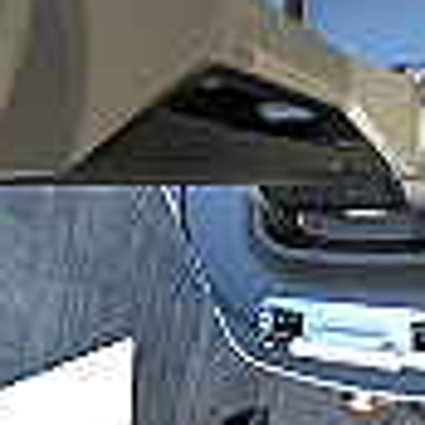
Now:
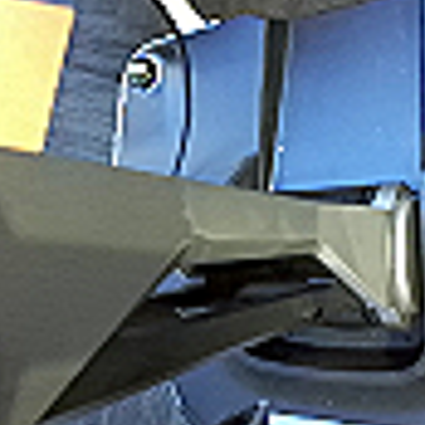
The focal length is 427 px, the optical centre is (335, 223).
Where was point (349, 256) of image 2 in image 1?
[378, 116]
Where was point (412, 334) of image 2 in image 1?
out of view
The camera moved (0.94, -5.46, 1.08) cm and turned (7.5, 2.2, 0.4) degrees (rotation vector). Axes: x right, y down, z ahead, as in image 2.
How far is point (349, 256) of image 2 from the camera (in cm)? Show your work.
Same point in image 1: (378, 116)
Lens distortion: small
Without the rotation = (378, 116) rotated by (-7.5, -2.2, -0.4) degrees = (360, 174)
Shift in y = 174 - 256 = -82 px
Pixels from centre = 174 - 223 = -49 px
Depth = (focal length × move down - pixels from centre × move ahead) / shift = (427 × (-5.46) - (-49) × 1.08) / (-82) = (-2331.42 - (-52.92)) / (-82) = -2278.5 / (-82) = 27.8 cm
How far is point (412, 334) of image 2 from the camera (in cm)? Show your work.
Same point in image 1: out of view, so can't triangulate
Depth ≈ 42.4 cm
